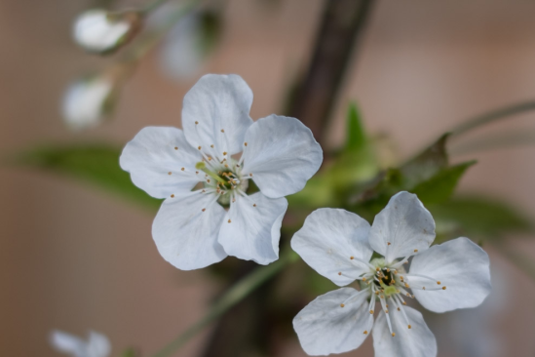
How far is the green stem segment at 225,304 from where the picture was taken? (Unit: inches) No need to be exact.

Approx. 5 in

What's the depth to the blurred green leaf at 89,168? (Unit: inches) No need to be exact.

Approx. 6 in

